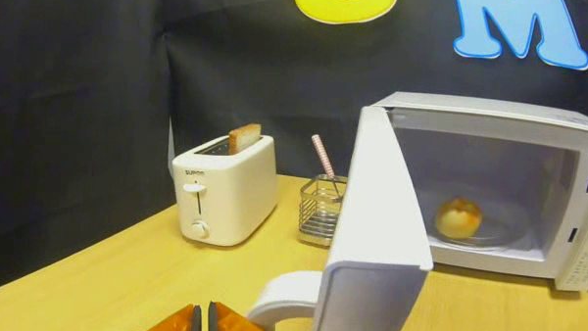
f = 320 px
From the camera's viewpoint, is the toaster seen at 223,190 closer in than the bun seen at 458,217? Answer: nope
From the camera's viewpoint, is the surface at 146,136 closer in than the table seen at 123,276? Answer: nope
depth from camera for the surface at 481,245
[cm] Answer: Approximately 38.5 centimeters.
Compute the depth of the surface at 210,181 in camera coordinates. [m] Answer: It's about 0.471 meters away.
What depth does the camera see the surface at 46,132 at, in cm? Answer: Maybe 61.3 centimeters.
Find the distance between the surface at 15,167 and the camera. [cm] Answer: About 54.6 centimeters.
